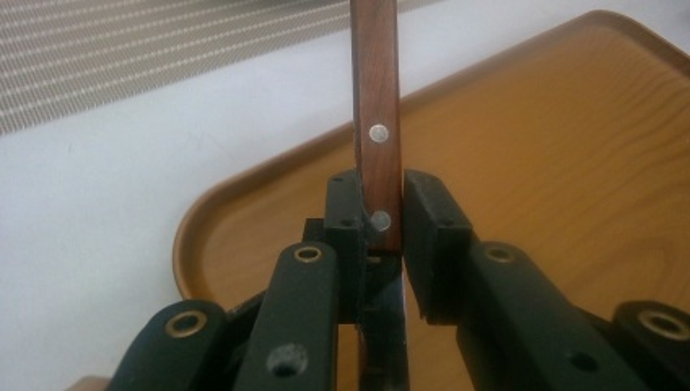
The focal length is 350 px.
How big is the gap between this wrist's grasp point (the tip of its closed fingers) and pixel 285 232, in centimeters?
5.6

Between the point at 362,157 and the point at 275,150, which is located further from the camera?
the point at 275,150

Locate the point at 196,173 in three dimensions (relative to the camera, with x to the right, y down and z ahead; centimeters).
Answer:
(-6.9, -1.0, 16.5)

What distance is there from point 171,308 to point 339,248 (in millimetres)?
35

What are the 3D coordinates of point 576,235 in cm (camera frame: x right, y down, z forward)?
(12.1, 2.1, 18.0)

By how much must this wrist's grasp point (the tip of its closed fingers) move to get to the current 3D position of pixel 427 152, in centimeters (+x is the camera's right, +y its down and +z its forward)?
(3.5, -3.0, 8.0)

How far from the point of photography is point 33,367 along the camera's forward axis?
118 mm

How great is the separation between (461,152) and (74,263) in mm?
188

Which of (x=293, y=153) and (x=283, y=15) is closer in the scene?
(x=293, y=153)

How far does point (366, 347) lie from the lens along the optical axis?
88mm

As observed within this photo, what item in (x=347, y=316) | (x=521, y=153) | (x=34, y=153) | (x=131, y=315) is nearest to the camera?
(x=347, y=316)

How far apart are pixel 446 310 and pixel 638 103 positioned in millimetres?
260

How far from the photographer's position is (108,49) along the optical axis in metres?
0.20

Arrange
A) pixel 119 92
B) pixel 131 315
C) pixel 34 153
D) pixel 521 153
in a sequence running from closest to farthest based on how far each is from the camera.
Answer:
1. pixel 131 315
2. pixel 34 153
3. pixel 119 92
4. pixel 521 153

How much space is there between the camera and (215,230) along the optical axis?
0.15 metres

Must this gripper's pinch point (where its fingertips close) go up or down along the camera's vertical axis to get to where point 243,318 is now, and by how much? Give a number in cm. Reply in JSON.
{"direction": "down", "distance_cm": 1.7}

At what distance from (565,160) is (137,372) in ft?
0.75

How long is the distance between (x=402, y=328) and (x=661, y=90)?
29.2 cm

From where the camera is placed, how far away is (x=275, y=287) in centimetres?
6.5

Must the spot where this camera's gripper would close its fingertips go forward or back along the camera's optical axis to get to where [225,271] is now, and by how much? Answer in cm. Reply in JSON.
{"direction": "forward", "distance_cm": 2.9}

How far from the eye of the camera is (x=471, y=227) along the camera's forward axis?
0.253ft

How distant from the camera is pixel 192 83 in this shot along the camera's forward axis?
0.19 m

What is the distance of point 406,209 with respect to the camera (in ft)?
0.32

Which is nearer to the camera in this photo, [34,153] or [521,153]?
[34,153]

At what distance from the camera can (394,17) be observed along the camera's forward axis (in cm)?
10.3

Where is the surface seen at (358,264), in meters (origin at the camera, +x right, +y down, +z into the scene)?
(0.004, 0.016, 0.080)
